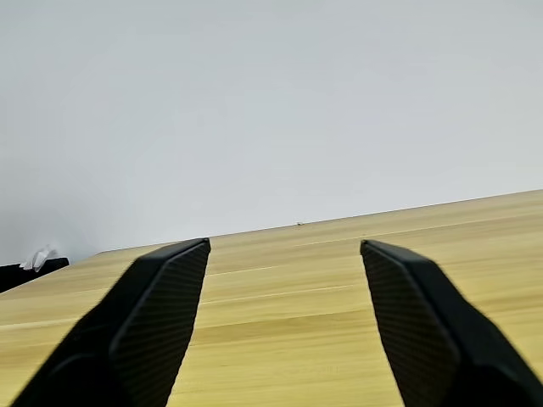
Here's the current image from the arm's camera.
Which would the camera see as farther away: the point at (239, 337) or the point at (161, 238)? That's the point at (161, 238).
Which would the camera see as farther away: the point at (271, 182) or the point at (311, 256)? That's the point at (271, 182).
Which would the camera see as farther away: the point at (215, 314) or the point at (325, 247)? That's the point at (325, 247).
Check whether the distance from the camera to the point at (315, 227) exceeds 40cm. yes
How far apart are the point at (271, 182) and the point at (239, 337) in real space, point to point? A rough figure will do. I'd say 50cm.
